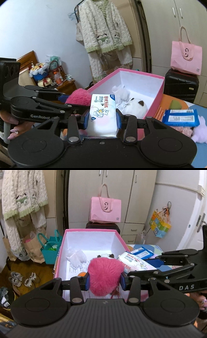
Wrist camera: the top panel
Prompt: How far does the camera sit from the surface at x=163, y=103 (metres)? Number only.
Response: 0.33

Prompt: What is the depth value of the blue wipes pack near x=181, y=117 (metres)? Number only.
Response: 0.21

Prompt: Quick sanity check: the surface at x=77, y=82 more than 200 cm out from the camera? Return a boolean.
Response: false

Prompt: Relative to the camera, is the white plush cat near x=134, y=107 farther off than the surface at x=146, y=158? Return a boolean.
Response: true

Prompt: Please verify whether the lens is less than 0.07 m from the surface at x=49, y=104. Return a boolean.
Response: false

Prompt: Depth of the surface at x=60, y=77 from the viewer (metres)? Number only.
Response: 1.11

